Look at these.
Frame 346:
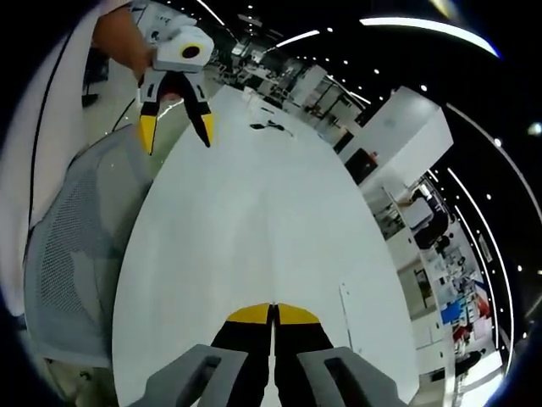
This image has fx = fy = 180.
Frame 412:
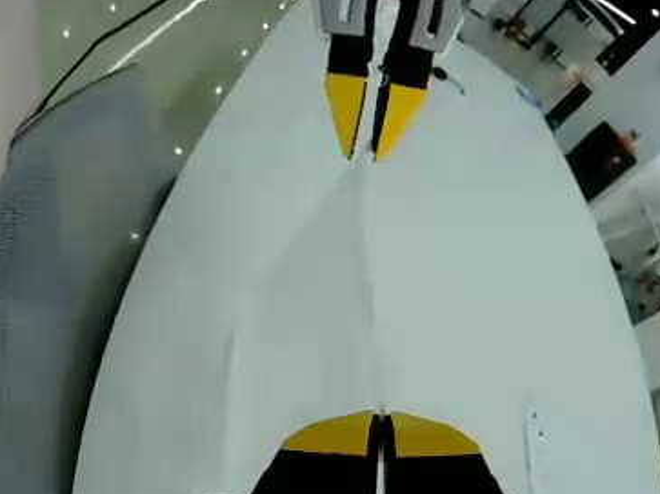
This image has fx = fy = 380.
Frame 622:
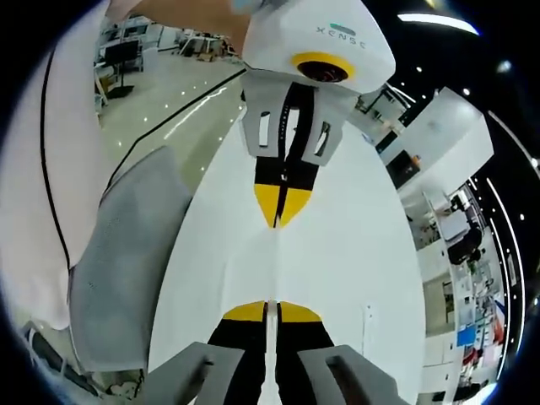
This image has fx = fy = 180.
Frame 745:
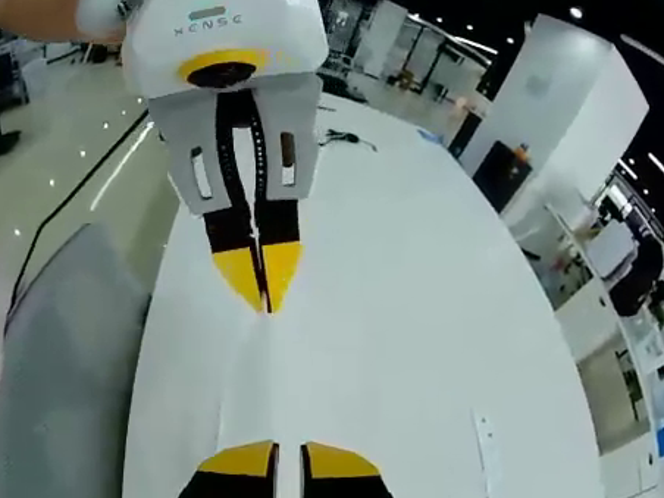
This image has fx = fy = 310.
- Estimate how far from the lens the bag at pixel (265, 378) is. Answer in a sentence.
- It's 397 millimetres away.
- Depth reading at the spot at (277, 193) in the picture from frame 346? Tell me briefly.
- 611 millimetres, roughly.
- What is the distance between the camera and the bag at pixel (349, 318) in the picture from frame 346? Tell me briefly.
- Roughly 443 millimetres.
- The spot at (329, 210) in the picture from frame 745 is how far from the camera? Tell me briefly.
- 737 millimetres.
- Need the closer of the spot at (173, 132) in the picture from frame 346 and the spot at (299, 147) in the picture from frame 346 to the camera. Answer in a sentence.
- That would be the spot at (299, 147) in the picture from frame 346.
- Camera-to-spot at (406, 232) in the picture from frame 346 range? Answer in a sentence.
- The spot at (406, 232) in the picture from frame 346 sits about 1810 millimetres away.
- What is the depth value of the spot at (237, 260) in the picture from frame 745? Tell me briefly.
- Around 156 millimetres.
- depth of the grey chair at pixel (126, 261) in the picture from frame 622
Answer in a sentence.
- I'd estimate 235 millimetres.
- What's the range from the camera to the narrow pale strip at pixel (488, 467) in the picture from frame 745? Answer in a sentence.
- It's roughly 407 millimetres from the lens.
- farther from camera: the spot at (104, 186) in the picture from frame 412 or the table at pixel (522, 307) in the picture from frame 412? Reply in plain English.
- Probably the table at pixel (522, 307) in the picture from frame 412.
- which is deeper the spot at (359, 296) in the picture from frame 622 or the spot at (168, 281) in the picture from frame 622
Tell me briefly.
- The spot at (359, 296) in the picture from frame 622.
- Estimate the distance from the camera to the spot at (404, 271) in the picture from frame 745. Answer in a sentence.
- The camera is 684 millimetres from the spot at (404, 271) in the picture from frame 745.
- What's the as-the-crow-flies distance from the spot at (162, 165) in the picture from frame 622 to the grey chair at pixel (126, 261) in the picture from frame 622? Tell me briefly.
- About 210 millimetres.
